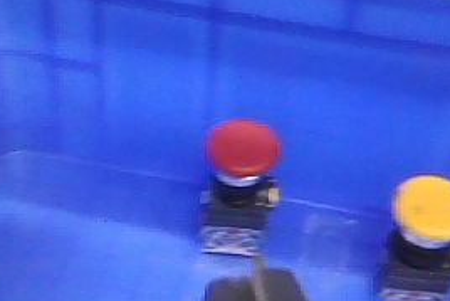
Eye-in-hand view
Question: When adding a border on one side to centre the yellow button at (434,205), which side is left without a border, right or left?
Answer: left

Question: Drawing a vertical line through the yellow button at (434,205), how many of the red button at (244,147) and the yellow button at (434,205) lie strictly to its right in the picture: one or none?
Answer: none

